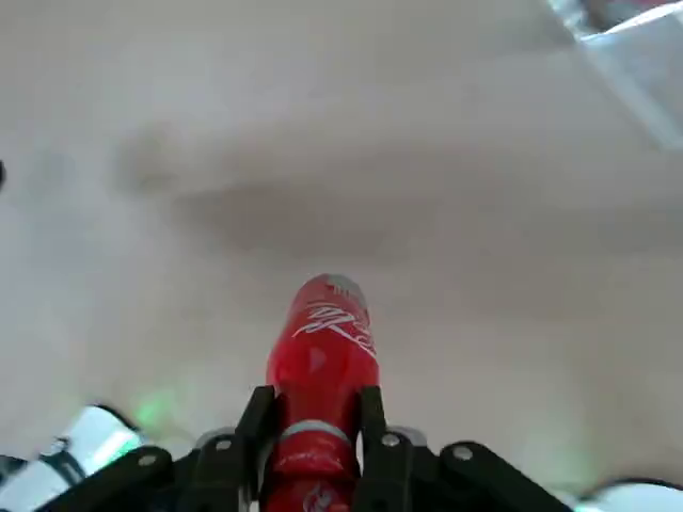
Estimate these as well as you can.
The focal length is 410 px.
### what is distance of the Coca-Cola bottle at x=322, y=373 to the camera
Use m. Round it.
The Coca-Cola bottle at x=322, y=373 sits 0.15 meters from the camera.

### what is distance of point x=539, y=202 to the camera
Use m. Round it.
Point x=539, y=202 sits 0.47 meters from the camera.

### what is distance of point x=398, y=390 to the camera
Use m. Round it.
Point x=398, y=390 sits 0.63 meters from the camera.

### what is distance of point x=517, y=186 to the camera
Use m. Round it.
Point x=517, y=186 sits 0.47 meters from the camera.

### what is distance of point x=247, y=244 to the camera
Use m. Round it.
Point x=247, y=244 sits 0.62 meters from the camera.

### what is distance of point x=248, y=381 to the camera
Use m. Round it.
Point x=248, y=381 sits 0.74 meters from the camera.

